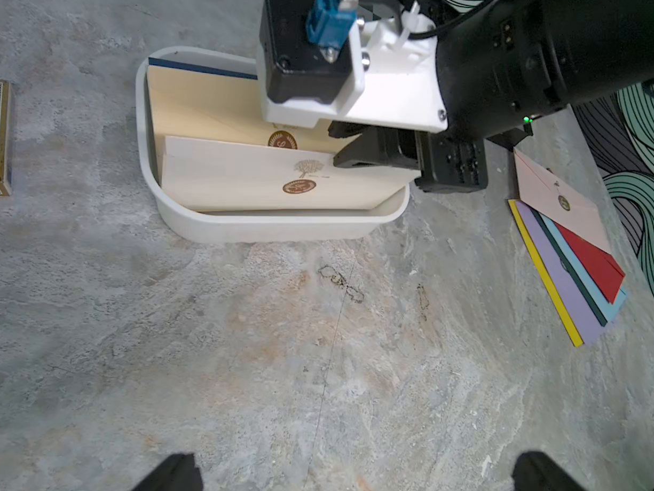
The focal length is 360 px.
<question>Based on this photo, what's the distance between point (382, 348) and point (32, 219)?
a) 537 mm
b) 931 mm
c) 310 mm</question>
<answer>c</answer>
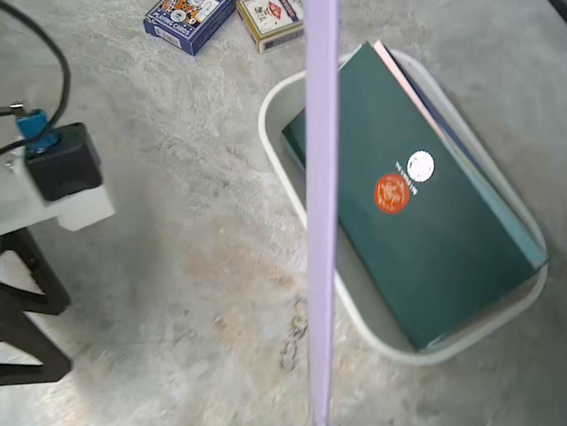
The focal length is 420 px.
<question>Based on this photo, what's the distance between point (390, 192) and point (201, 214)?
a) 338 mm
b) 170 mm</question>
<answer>b</answer>
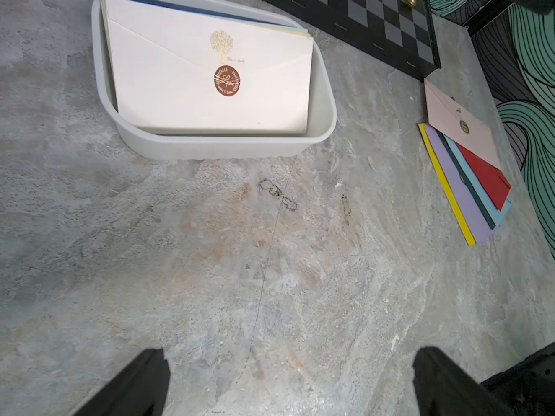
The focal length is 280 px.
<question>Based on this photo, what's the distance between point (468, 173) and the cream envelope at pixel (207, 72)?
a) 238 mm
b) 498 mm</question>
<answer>b</answer>
